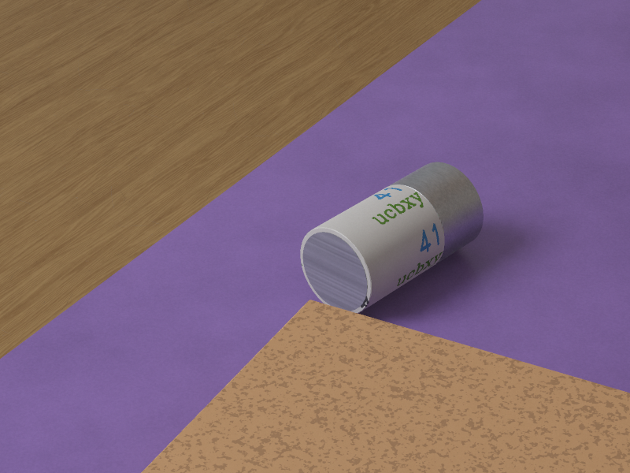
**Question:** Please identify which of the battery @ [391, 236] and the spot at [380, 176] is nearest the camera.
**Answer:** The battery @ [391, 236]

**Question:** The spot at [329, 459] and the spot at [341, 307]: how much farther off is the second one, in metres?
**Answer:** About 0.088m

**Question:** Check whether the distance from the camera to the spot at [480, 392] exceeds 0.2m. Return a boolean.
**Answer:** True

